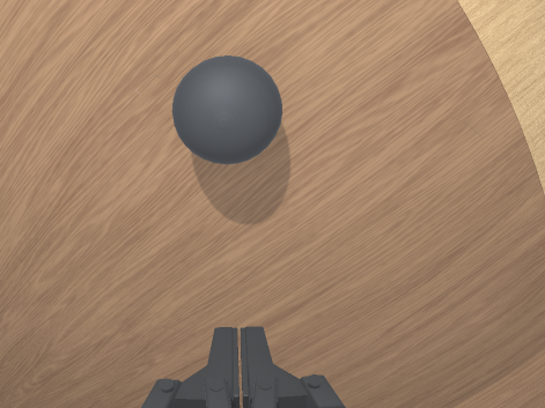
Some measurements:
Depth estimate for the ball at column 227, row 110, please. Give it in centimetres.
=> Approximately 18.9 cm.
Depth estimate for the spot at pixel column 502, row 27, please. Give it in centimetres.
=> Approximately 90.4 cm.
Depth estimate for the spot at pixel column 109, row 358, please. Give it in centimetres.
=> Approximately 36.6 cm.
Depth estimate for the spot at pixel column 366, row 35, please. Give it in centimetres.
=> Approximately 23.4 cm.
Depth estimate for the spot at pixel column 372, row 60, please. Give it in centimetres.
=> Approximately 24.2 cm.
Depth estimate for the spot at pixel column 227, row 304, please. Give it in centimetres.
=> Approximately 33.3 cm.
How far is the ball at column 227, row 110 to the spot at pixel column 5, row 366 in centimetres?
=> Close to 47.0 cm.
